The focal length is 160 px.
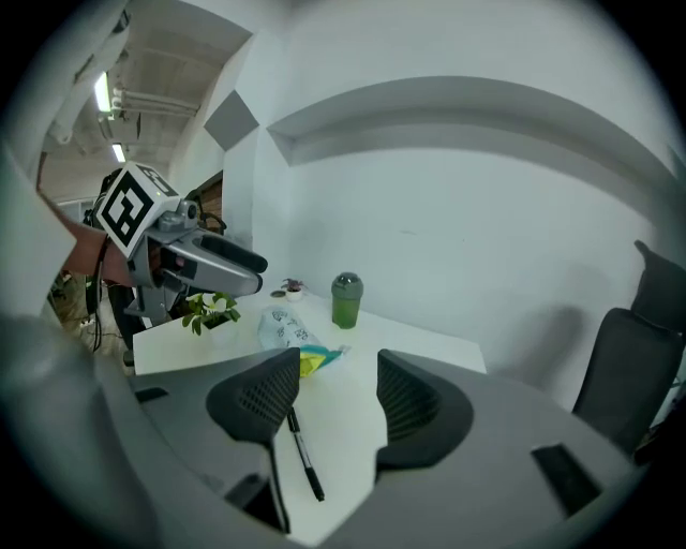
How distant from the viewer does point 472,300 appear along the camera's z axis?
438mm

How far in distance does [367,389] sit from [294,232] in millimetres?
713

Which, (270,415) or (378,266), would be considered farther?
(378,266)

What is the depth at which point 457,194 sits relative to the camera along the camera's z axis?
1.335 feet

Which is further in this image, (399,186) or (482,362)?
(399,186)

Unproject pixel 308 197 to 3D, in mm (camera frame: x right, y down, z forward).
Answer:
(-156, -332, 688)

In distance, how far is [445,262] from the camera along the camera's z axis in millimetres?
466

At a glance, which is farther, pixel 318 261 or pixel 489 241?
pixel 318 261

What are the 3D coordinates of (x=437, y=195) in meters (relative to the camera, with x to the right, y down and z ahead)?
(0.297, -0.236, 0.438)

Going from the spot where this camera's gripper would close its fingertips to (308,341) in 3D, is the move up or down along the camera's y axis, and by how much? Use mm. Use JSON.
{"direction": "down", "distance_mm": 90}

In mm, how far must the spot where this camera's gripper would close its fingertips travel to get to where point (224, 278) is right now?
119

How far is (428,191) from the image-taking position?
449 millimetres

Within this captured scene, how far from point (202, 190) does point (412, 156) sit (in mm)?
2042

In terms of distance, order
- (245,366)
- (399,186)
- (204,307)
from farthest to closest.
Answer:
(399,186) > (204,307) > (245,366)

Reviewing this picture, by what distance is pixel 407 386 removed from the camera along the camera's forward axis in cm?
6.3

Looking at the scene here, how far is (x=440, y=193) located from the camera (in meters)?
0.433

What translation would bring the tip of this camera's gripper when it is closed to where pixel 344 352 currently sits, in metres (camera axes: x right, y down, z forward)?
(0.012, 0.140, 0.254)

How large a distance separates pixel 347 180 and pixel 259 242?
464 millimetres

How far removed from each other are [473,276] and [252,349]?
64.7cm

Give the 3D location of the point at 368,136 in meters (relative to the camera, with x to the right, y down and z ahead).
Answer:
(0.095, -0.500, 0.498)

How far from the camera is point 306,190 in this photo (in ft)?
2.254

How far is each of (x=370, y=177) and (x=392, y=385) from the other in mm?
612

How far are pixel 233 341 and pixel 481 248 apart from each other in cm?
73.4

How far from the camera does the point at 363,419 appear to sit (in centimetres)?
20.5

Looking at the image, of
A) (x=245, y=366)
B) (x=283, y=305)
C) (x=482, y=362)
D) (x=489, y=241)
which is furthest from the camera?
(x=283, y=305)

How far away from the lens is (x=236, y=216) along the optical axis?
0.701 meters

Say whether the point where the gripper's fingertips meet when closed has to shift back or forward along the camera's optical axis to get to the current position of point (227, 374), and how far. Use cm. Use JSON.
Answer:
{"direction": "back", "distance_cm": 5.3}
